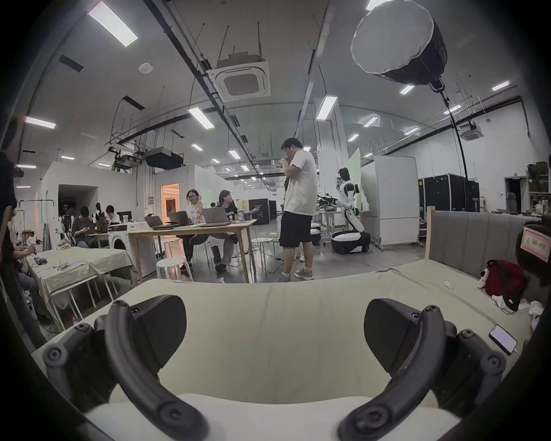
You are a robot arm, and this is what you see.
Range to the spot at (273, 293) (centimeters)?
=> 75.3 centimeters.
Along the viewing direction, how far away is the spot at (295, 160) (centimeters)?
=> 162.9 centimeters.
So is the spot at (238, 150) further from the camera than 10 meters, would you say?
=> No.
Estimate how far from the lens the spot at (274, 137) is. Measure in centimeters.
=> 760.5 centimeters.
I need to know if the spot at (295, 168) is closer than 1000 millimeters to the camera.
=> No.
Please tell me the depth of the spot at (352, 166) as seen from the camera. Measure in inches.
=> 139.3 inches.
